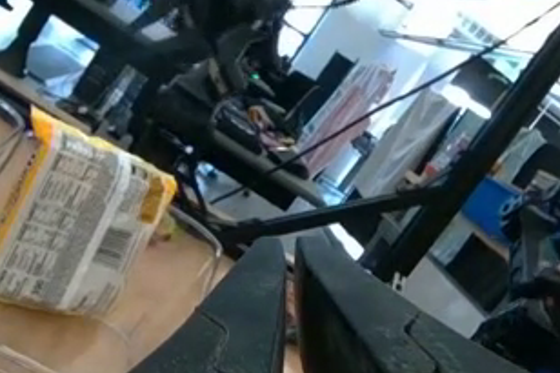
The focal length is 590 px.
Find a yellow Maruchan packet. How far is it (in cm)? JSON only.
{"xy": [70, 233], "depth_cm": 37.0}
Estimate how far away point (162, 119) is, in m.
0.765
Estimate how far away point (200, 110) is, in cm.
75.5
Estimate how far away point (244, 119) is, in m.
1.292
